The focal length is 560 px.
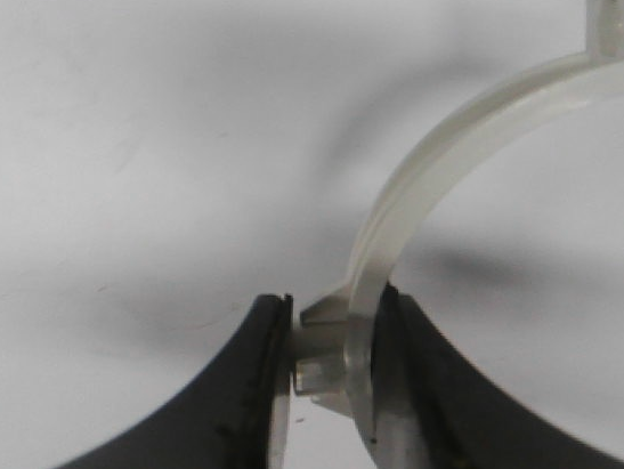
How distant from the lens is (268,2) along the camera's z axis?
15.8cm

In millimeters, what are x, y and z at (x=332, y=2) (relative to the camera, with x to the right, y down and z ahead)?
(6, -67, 159)

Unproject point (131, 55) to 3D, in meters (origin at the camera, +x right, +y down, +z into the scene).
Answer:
(-0.051, -0.051, 0.159)

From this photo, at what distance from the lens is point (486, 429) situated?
0.072 metres

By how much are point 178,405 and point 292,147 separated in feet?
0.339

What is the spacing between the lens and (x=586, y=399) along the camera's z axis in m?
0.201

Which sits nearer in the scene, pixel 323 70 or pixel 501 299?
pixel 323 70

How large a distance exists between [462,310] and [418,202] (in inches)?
3.30

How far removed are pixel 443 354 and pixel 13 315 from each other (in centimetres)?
13.8

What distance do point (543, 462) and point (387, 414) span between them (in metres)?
0.046

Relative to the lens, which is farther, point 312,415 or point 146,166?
point 312,415

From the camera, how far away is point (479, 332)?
191mm

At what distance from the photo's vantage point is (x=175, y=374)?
0.185m

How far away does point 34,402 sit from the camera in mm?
183

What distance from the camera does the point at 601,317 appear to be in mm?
193

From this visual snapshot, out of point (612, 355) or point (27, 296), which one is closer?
point (27, 296)

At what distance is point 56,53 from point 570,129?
15.5 cm

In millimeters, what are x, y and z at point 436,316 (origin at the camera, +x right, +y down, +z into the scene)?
(42, 27, 188)

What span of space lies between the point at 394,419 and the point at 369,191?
0.087 m

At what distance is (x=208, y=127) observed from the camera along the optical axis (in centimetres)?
16.6

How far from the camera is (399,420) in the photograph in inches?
3.74
